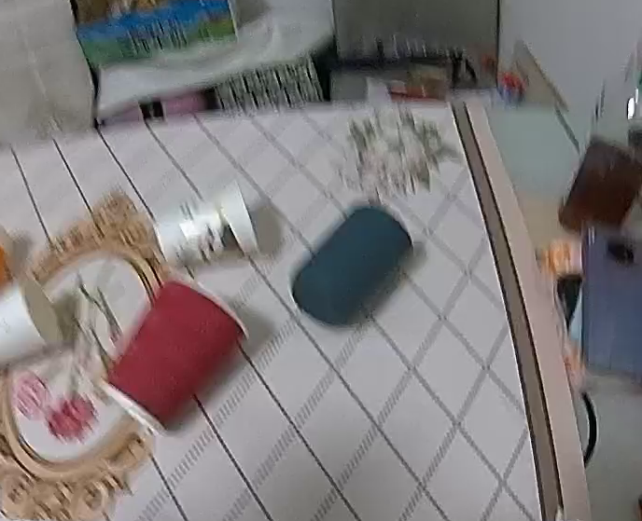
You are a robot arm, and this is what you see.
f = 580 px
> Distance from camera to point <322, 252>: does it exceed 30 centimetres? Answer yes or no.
yes
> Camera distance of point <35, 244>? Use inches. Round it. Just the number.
22
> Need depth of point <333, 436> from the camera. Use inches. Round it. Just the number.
17
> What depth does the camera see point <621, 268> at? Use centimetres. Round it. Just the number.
44
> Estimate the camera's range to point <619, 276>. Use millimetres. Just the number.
436
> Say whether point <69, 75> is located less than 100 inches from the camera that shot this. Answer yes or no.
yes
